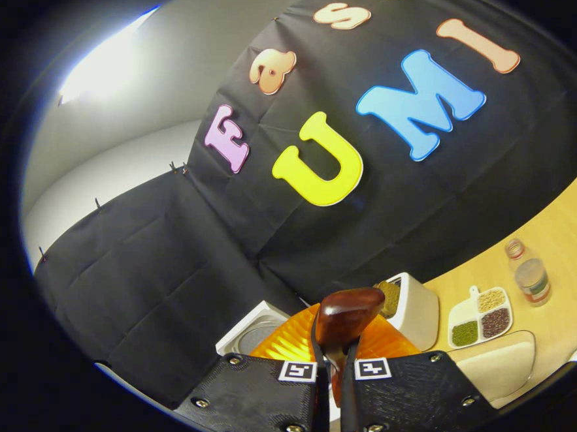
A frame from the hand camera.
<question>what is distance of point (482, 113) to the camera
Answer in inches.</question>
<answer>about 12.5 inches</answer>
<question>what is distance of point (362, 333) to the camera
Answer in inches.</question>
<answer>about 3.5 inches</answer>
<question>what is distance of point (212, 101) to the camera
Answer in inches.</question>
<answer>about 35.6 inches</answer>
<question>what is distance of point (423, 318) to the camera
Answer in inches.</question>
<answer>about 14.7 inches</answer>
